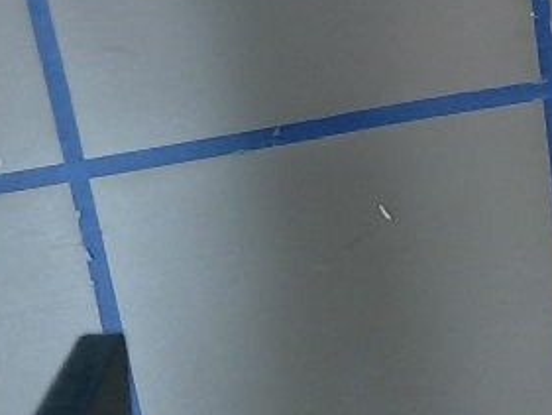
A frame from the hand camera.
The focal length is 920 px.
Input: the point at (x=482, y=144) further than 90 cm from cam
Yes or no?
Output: No.
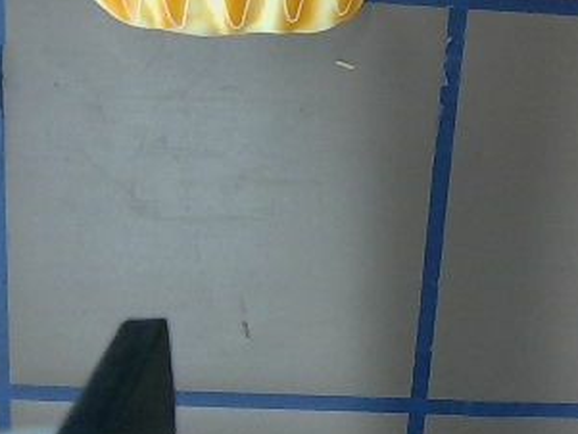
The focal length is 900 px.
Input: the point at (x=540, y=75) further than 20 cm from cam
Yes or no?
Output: Yes.
